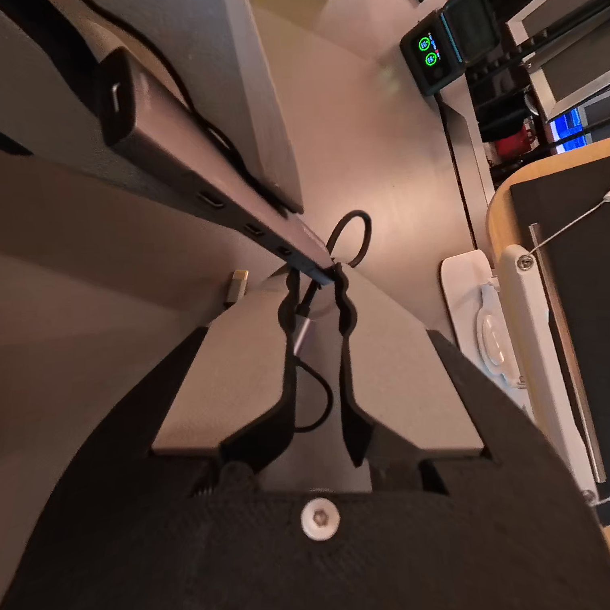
nearer the camera? the spot at pixel (358, 169) or the spot at pixel (65, 113)
a. the spot at pixel (65, 113)
b. the spot at pixel (358, 169)
a.
In terms of distance to the camera, which is greater: the spot at pixel (19, 138) or the spot at pixel (422, 214)?
a. the spot at pixel (19, 138)
b. the spot at pixel (422, 214)
b.
the spot at pixel (30, 370) further from lens than the spot at pixel (329, 350)
a. No
b. Yes
a.
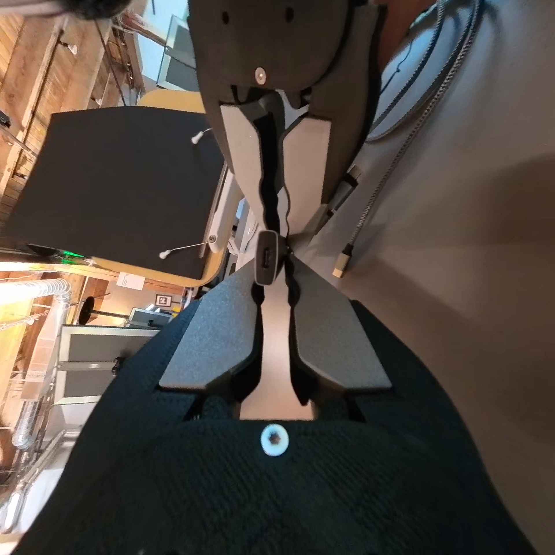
nearer the camera? the spot at pixel (482, 156) or the spot at pixel (69, 286)
a. the spot at pixel (69, 286)
b. the spot at pixel (482, 156)
b.
In terms of distance to the camera, which is greater: the spot at pixel (485, 48) or the spot at pixel (212, 42)?
a. the spot at pixel (485, 48)
b. the spot at pixel (212, 42)
a.
the spot at pixel (7, 338) further from lens than the spot at pixel (495, 262)
a. No
b. Yes
b.
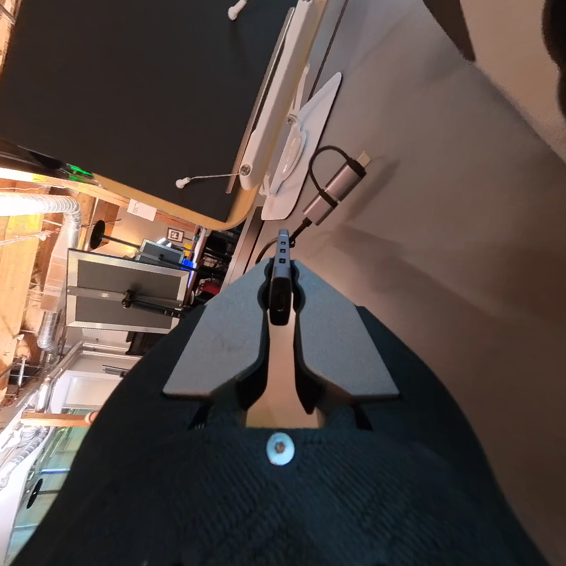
nearer the camera? the spot at pixel (438, 217) or the spot at pixel (121, 31)
a. the spot at pixel (121, 31)
b. the spot at pixel (438, 217)
b.
In terms of distance to the camera, which is greater: the spot at pixel (427, 14) or the spot at pixel (246, 35)?
a. the spot at pixel (427, 14)
b. the spot at pixel (246, 35)
b.
the spot at pixel (451, 265) further from lens than the spot at pixel (146, 402)
a. Yes
b. No
a.
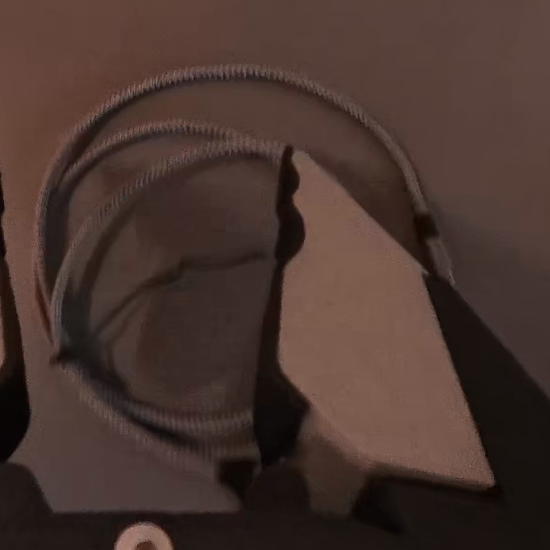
nearer the camera? the spot at pixel (430, 278) or the spot at pixel (367, 148)
a. the spot at pixel (430, 278)
b. the spot at pixel (367, 148)
a.
In terms of distance to the camera, which is greater: the spot at pixel (367, 68) or the spot at pixel (294, 151)?
a. the spot at pixel (294, 151)
b. the spot at pixel (367, 68)
b.
the spot at pixel (495, 433) further from lens than the spot at pixel (134, 81)
a. No
b. Yes
a.
